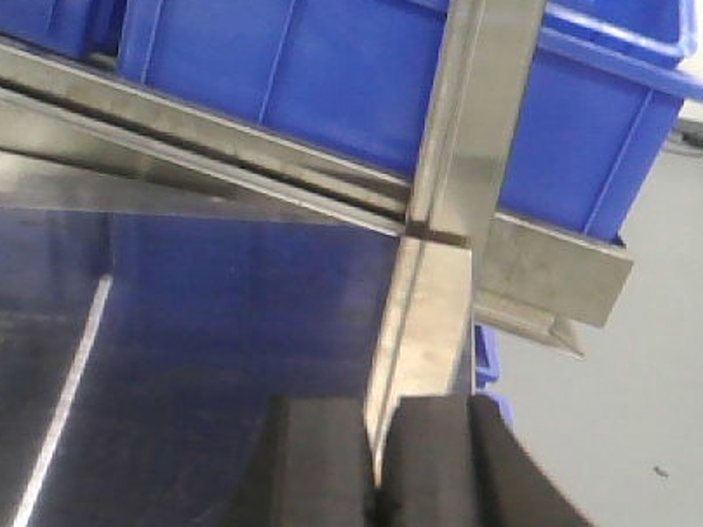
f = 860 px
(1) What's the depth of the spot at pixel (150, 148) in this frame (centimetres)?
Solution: Approx. 64.2 centimetres.
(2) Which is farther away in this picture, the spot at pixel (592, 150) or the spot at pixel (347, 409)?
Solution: The spot at pixel (592, 150).
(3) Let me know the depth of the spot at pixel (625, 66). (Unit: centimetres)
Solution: Approx. 64.1 centimetres.
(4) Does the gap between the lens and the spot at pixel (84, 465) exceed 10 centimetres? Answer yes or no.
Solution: Yes.
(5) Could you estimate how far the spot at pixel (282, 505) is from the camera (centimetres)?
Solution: Approx. 9.2 centimetres.
